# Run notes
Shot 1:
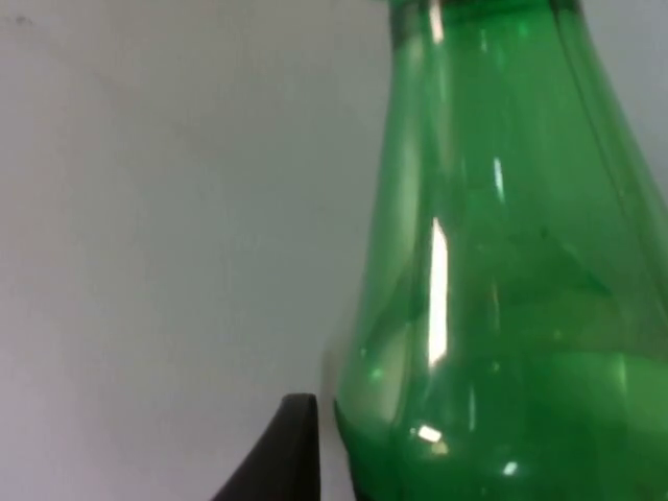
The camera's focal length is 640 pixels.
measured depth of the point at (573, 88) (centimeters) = 12.0
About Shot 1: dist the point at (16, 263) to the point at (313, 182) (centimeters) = 5.8
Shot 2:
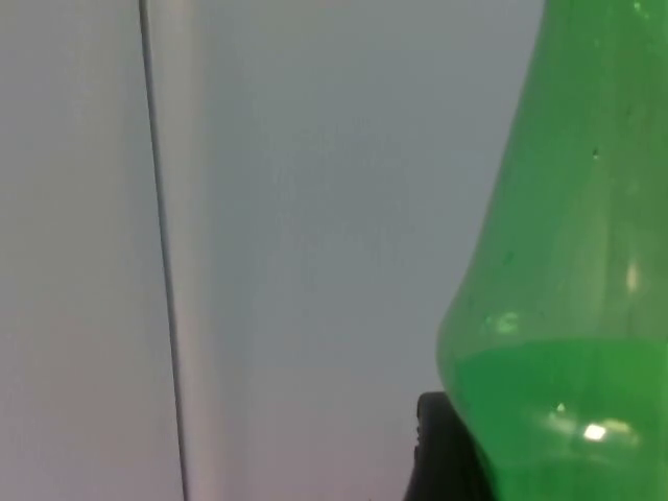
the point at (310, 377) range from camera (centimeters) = 29.8
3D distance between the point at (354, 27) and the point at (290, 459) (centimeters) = 19.7
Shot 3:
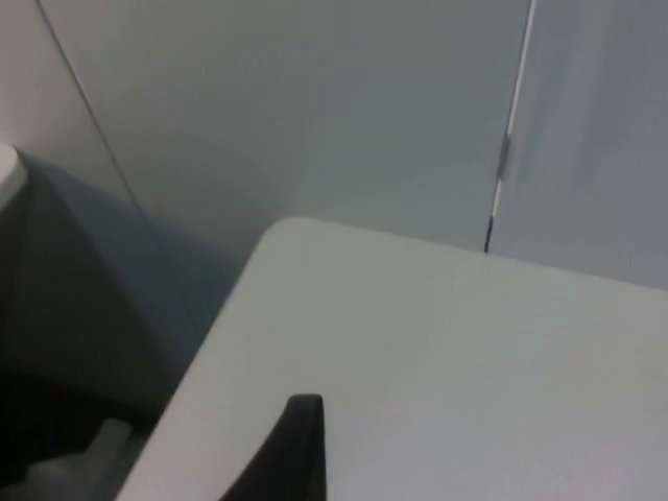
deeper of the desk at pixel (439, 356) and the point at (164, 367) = point at (164, 367)
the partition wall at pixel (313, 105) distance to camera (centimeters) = 49.8
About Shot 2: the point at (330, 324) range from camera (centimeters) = 29.8
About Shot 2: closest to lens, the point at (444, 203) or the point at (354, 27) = point at (354, 27)
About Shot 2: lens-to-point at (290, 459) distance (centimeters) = 30.3
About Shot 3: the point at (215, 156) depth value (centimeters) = 58.3
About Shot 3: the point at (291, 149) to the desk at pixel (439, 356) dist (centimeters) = 21.2
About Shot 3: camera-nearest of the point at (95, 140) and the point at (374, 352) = point at (374, 352)
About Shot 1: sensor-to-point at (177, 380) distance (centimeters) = 12.8
